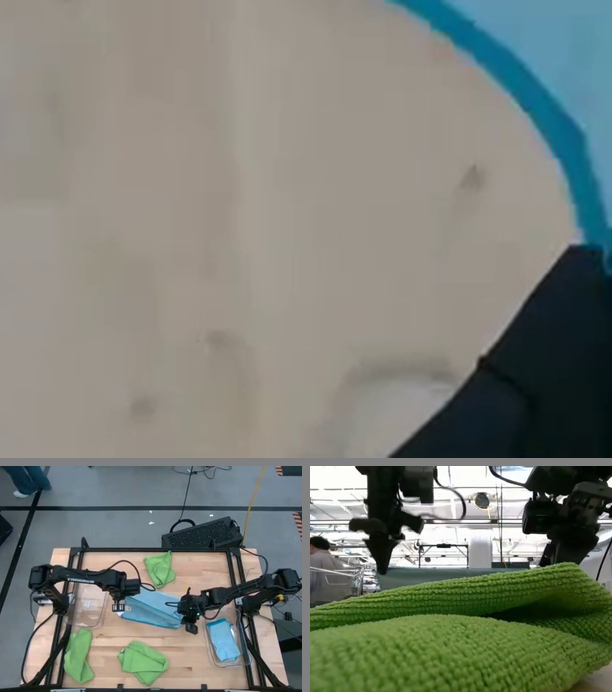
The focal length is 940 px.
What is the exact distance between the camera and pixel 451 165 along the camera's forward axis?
0.20 m

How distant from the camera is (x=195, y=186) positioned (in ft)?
0.75

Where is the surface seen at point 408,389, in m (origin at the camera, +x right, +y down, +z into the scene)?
(0.025, 0.039, 0.231)

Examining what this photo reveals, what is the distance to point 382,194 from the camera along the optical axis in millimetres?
210

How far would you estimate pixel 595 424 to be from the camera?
64 mm

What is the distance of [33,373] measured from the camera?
279 mm

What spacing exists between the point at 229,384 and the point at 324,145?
7.5cm

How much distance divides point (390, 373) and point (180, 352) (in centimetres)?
5.6

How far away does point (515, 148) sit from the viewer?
0.628ft

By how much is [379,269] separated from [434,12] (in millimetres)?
64

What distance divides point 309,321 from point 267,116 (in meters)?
0.05

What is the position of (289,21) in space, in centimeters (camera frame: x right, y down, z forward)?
(-0.3, -4.4, 20.0)

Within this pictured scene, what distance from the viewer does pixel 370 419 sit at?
239 mm

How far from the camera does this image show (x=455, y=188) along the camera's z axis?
202mm

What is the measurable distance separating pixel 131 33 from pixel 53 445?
0.424ft

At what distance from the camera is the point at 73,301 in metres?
0.26

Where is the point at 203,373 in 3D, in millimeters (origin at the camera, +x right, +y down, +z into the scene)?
(-24, 36, 255)
